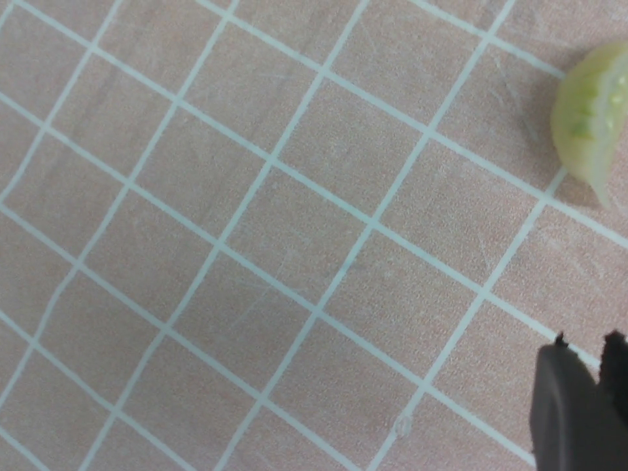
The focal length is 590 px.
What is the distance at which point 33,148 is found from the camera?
0.268 metres

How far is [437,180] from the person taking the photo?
0.218 metres

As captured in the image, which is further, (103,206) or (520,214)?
(103,206)

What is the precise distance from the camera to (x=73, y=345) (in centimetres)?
25.3

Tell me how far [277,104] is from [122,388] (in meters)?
0.130

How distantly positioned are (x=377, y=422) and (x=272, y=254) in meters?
0.075

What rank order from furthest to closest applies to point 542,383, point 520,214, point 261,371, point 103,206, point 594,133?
point 103,206
point 261,371
point 520,214
point 594,133
point 542,383

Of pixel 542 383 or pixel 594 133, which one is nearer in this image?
pixel 542 383

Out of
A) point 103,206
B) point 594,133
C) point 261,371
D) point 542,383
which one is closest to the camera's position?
point 542,383

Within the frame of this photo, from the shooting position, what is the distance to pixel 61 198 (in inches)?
10.31

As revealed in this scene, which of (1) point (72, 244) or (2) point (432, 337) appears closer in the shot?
(2) point (432, 337)

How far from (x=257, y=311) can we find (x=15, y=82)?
15.2 centimetres

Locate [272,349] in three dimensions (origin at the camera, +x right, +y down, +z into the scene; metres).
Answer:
(-0.016, 0.044, 0.230)

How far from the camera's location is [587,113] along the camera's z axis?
185 millimetres

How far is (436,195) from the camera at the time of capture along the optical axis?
21.8cm

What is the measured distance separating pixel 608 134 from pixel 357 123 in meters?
0.089

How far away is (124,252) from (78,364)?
0.050 meters

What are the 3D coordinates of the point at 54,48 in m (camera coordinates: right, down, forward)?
(-0.113, -0.082, 0.270)

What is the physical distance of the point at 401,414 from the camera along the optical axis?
214 millimetres

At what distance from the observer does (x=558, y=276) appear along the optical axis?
0.203 m

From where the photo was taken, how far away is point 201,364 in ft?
0.778

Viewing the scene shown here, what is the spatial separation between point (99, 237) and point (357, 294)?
0.113 metres

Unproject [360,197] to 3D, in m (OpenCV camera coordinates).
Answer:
(0.018, -0.015, 0.226)
